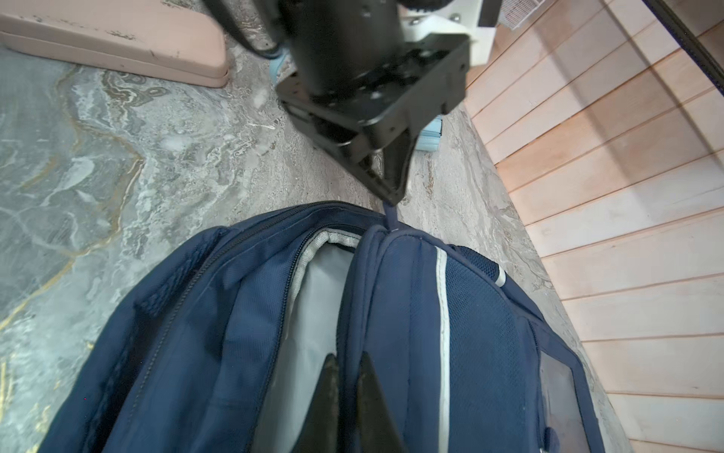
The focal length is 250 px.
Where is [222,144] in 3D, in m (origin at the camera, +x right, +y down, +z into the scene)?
(-0.122, -0.072, 0.253)

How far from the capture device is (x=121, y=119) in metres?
0.219

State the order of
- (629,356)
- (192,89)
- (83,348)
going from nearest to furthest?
(83,348) → (192,89) → (629,356)

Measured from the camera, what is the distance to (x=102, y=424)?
0.116m

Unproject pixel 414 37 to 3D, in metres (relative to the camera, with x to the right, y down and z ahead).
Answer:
(0.035, -0.086, 0.126)

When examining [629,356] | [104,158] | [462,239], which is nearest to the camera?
[104,158]

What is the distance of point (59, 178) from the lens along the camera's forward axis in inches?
7.23

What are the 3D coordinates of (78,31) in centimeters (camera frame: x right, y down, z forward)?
(-21.3, -14.3, 20.3)

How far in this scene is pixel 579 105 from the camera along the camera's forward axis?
0.443 meters

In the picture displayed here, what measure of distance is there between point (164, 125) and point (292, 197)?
13.0 centimetres

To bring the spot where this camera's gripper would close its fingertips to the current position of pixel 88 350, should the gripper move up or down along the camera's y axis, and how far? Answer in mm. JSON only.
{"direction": "down", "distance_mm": 25}

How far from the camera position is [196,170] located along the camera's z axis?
9.14 inches

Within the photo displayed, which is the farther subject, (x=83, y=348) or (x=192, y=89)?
(x=192, y=89)

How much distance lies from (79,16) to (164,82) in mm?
65

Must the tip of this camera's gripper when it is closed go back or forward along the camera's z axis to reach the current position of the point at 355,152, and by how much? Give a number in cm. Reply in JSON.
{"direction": "forward", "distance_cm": 4.0}

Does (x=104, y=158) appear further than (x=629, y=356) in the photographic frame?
No

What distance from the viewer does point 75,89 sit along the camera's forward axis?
0.210 metres

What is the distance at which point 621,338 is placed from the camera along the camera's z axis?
0.416m

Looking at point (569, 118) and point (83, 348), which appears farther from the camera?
point (569, 118)

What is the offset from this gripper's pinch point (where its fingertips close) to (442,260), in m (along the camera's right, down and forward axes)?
(0.069, -0.025, 0.080)

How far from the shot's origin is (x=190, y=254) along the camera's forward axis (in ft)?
0.525

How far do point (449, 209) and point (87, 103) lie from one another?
0.425 m

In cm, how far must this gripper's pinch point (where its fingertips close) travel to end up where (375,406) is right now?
2.9

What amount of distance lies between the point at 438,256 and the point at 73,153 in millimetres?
281

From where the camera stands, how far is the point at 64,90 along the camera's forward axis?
20.6 centimetres

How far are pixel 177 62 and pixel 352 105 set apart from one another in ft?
0.731

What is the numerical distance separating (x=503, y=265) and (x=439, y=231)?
13.6cm
